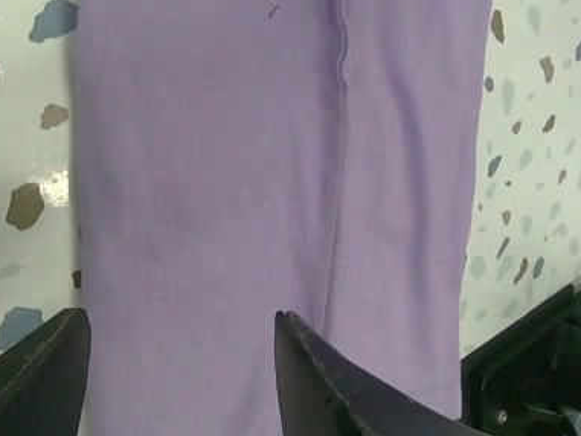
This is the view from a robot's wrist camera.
Q1. Sideways, where's the lavender cloth near (x=282, y=29) compared to the fingertips?
A. left by 3.8 cm
B. right by 3.8 cm
A1. B

Q2. Distance the end effector must still advance to come level with the lavender cloth near (x=282, y=29)?
A. 8.7 cm
B. 13.9 cm
A2. B

